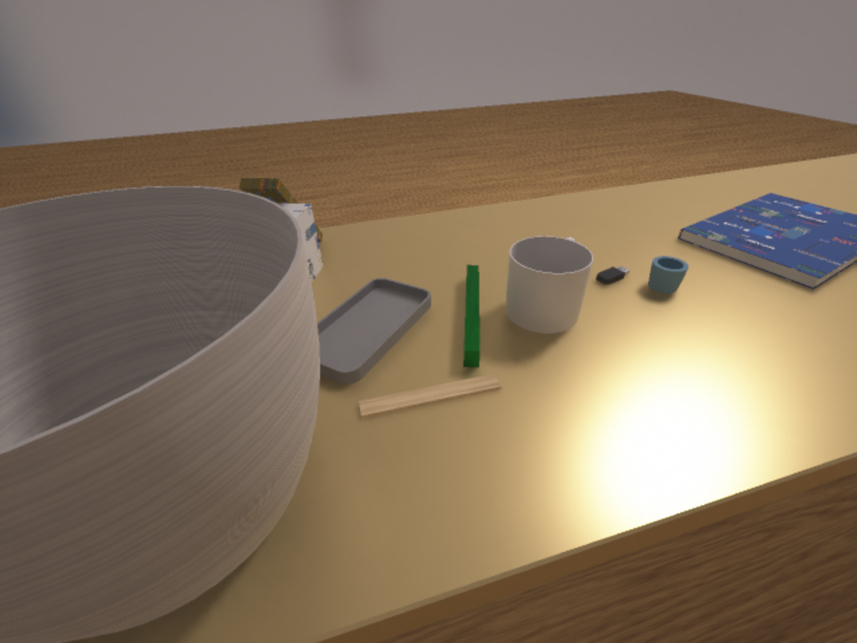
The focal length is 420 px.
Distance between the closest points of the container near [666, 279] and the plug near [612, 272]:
2.1 centimetres
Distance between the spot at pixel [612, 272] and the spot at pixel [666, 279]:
5.3 centimetres
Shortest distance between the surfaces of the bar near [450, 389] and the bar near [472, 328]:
1.3 centimetres
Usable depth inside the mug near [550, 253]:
6.0 centimetres
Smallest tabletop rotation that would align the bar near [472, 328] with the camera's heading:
6°
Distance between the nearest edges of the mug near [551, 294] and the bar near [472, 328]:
2.6 centimetres
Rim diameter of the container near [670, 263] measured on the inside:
2.5 centimetres
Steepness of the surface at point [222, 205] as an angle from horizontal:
89°
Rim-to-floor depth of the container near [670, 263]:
2.3 centimetres
